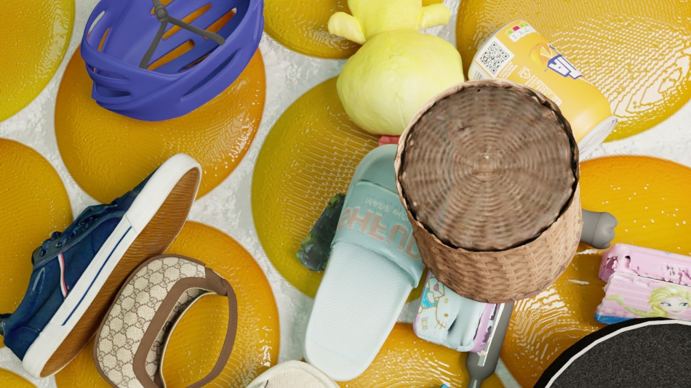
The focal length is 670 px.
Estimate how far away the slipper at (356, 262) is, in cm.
66.1
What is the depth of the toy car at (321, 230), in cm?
71.1
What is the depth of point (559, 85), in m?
0.622
